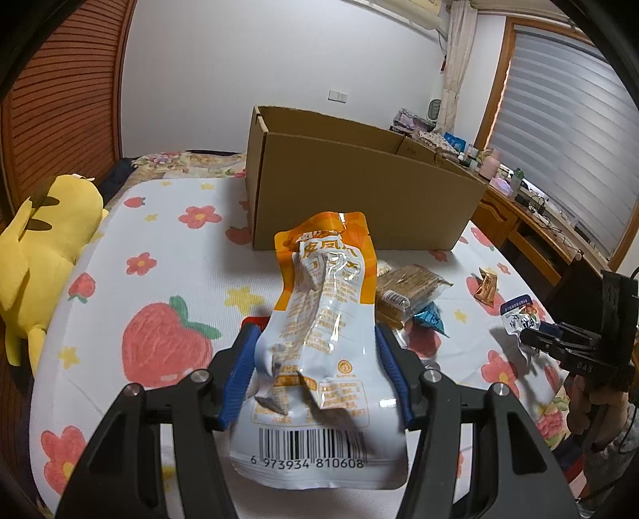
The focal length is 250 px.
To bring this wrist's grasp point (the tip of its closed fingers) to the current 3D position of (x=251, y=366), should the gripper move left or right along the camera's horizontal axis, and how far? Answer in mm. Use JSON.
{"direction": "left", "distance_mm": 26}

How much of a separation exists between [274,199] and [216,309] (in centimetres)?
10.9

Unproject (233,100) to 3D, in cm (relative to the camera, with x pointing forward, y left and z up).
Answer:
(155.3, 67.1, 131.6)

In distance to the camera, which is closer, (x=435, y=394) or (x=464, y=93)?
(x=435, y=394)

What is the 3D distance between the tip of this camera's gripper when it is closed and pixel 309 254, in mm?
40

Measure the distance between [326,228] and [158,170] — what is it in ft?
3.59

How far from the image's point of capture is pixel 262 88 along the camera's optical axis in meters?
1.56

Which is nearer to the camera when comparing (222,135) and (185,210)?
(185,210)

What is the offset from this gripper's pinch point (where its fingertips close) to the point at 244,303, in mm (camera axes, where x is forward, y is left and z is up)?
(67, 61, 3)

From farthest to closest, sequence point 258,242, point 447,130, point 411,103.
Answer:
point 411,103, point 447,130, point 258,242

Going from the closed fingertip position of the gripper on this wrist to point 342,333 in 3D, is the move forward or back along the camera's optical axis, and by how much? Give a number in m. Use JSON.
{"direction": "back", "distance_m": 0.032}

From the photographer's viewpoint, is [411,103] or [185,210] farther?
[411,103]

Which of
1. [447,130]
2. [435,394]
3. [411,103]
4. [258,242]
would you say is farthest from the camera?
[411,103]

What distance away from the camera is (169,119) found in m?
1.47

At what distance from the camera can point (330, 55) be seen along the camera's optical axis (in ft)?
4.85

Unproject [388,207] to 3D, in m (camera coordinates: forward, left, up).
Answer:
(0.257, -0.078, 0.063)

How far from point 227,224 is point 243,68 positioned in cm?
190.9

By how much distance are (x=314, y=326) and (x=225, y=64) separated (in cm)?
210.8

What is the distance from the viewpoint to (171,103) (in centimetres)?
138.1

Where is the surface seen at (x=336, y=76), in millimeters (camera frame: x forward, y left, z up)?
(1627, -164, 1602)

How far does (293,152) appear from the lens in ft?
0.61

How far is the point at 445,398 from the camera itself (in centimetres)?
6.0

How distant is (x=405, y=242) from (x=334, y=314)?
238mm

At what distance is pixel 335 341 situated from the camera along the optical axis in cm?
9.5

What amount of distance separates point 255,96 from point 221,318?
2031 millimetres

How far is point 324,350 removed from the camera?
3.53 inches

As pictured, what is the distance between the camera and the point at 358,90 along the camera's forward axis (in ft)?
5.78
